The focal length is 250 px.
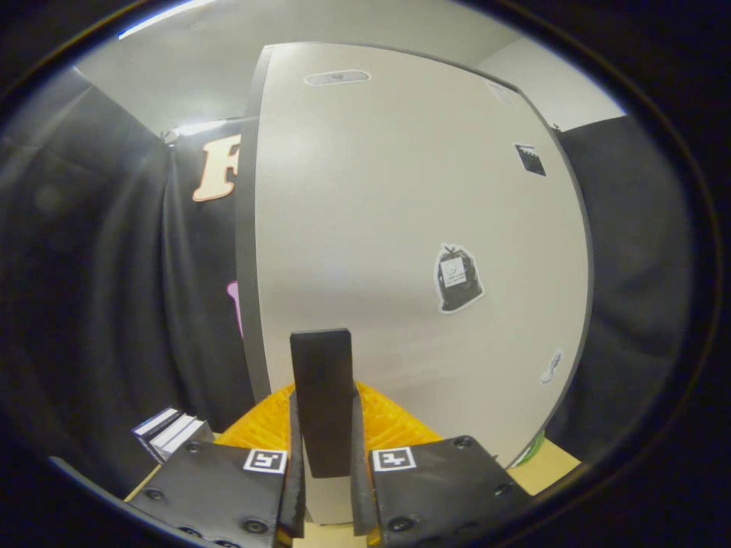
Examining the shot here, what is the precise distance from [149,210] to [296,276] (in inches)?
37.36

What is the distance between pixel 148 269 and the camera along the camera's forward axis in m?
0.627

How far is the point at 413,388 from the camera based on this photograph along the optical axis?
0.160m

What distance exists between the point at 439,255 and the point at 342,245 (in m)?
0.068

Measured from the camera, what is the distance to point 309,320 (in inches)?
5.78

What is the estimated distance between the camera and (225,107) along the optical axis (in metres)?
0.735

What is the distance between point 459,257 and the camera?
0.564 feet

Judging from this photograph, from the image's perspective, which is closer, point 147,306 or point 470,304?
point 470,304

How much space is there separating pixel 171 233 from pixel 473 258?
91.3 cm

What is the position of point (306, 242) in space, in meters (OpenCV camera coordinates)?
(-0.036, -0.023, 0.151)

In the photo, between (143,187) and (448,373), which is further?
(143,187)

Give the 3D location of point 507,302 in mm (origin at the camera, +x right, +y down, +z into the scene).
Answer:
(116, 25, 179)

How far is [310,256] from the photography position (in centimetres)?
15.1

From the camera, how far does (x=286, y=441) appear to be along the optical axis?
0.228ft

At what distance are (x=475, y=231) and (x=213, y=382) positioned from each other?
77.2 cm

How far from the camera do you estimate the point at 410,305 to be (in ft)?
0.532

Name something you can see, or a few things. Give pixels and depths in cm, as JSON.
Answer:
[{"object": "dark upright handle bar", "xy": [322, 381], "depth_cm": 11.1}, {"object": "shoe cabinet door", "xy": [415, 212], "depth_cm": 16.8}]
